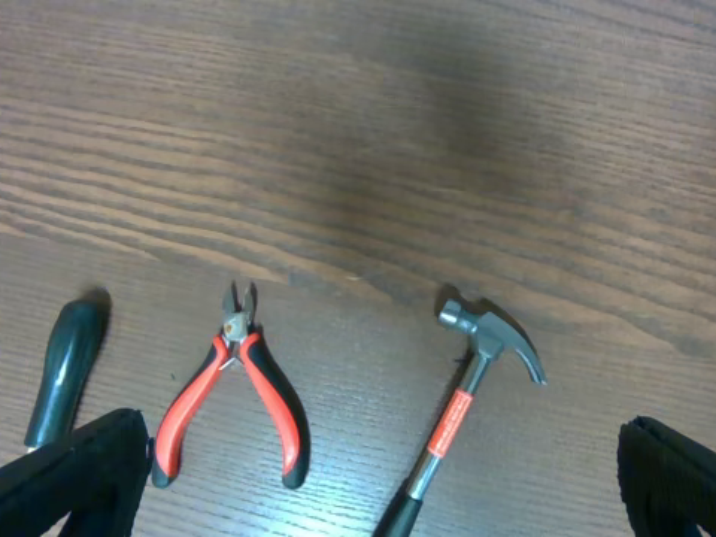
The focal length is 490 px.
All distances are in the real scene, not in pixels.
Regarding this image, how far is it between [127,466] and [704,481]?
0.096m

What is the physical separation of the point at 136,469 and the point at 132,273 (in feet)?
0.683

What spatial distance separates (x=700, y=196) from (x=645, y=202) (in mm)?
34

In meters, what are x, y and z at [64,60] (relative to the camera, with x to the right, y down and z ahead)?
(-0.178, -0.127, 0.304)

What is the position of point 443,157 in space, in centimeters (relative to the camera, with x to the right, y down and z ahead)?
(5.1, -6.5, 28.3)

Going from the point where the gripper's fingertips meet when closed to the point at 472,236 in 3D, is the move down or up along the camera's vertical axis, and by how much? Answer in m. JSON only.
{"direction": "up", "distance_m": 0.052}

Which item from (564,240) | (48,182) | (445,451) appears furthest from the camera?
(48,182)

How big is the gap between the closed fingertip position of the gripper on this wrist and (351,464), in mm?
179

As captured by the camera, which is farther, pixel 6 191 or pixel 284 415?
pixel 6 191

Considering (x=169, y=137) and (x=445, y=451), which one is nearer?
(x=445, y=451)

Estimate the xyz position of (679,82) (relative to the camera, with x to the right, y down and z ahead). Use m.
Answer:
(0.197, -0.114, 0.282)

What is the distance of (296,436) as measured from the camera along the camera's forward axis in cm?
25.3

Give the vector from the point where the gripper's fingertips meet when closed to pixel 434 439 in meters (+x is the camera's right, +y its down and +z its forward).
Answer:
(0.035, 0.055, 0.154)

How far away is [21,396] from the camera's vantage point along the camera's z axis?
0.273 meters

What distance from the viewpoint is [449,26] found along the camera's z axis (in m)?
0.295

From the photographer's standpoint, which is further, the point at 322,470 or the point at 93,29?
the point at 93,29

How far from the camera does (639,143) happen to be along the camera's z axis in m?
0.278

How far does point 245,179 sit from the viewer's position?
0.286 meters

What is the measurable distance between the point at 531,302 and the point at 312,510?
164mm

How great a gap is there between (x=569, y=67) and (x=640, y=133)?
59mm

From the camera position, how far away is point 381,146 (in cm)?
28.5

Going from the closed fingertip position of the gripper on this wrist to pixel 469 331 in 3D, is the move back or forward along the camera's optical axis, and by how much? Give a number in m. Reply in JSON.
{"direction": "forward", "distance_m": 0.161}

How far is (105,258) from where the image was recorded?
0.929ft

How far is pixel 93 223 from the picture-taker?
28.7 centimetres

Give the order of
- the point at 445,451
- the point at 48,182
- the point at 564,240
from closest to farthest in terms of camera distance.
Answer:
the point at 445,451
the point at 564,240
the point at 48,182

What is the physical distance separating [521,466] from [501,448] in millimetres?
14

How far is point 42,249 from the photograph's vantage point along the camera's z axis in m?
0.286
